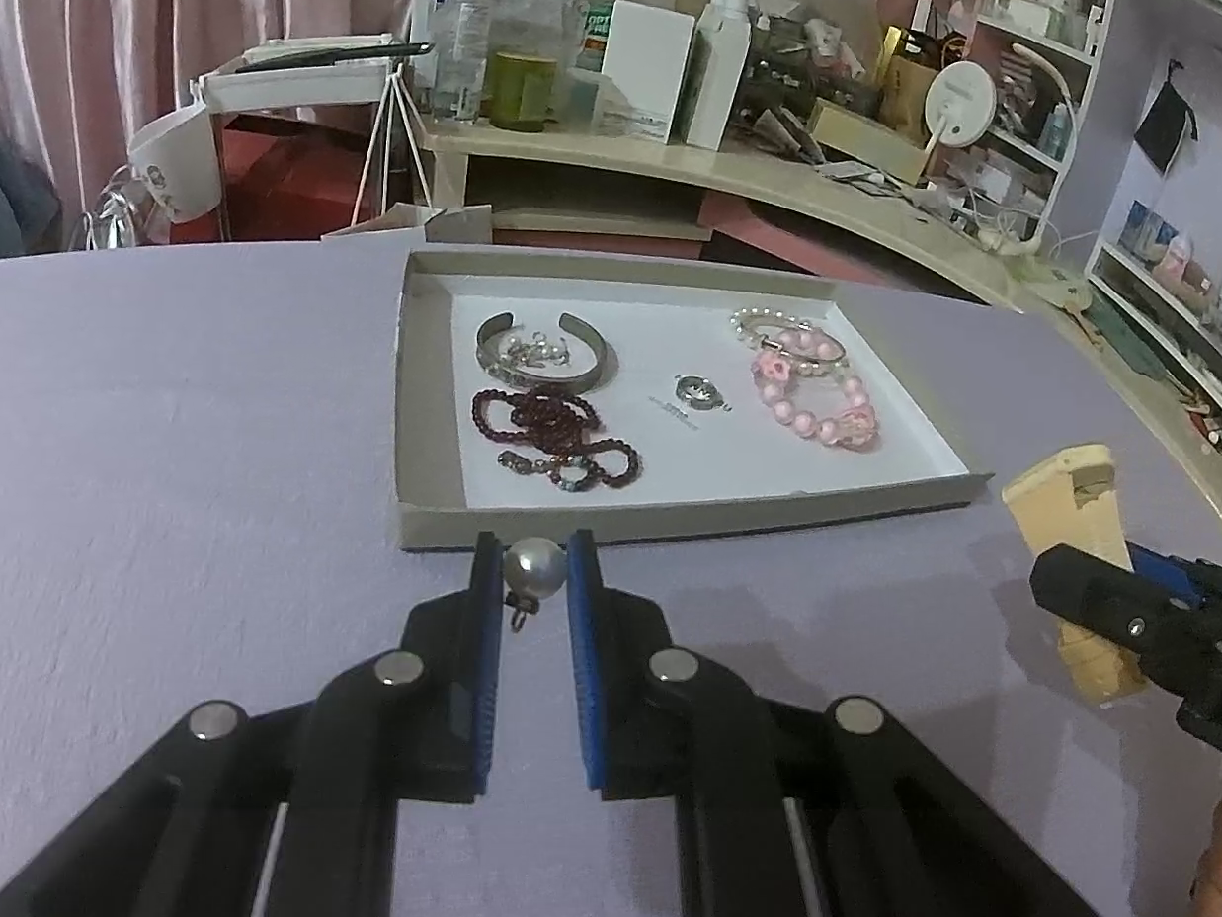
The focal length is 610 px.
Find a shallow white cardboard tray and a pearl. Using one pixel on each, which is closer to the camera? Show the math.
Shallow white cardboard tray: at (715, 473), depth ≈ 26.7 cm
Pearl: at (534, 567), depth ≈ 11.7 cm
Compare the depths: 11.7 < 26.7
Closer: pearl
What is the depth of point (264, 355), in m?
0.293
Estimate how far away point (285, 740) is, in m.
0.068
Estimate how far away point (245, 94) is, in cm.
52.2
